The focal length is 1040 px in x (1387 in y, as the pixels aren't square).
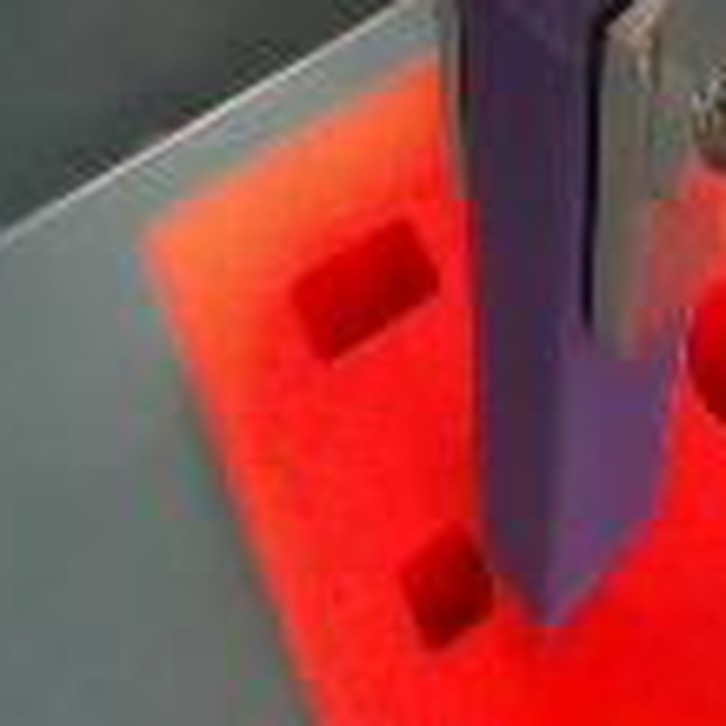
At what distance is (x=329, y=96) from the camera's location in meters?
0.381

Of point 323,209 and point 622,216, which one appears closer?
point 622,216

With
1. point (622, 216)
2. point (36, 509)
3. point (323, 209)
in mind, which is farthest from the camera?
point (36, 509)

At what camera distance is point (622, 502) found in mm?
192

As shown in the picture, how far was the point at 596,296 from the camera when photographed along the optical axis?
0.148m

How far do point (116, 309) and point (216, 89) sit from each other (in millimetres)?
74

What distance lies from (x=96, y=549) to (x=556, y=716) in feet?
0.507

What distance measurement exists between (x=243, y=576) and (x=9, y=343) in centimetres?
10.8

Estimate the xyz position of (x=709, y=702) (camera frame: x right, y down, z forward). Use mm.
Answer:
(72, 53, 207)

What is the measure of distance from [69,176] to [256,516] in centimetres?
16.9

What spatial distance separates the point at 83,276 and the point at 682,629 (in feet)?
0.744

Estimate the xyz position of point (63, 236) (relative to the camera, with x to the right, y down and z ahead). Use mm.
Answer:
(-100, -32, 374)

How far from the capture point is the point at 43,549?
31.8 centimetres

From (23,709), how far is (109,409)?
0.241 ft

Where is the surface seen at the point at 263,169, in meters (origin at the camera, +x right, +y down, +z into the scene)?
(-0.027, -0.040, 0.300)

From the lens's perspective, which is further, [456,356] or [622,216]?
[456,356]

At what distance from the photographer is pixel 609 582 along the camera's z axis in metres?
0.223

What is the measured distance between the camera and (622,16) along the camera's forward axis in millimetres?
124

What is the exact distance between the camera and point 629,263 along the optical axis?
13.7 cm

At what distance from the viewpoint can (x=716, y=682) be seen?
0.209 metres

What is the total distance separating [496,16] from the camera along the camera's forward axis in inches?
5.20

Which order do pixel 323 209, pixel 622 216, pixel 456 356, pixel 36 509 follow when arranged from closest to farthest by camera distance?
pixel 622 216 < pixel 456 356 < pixel 323 209 < pixel 36 509
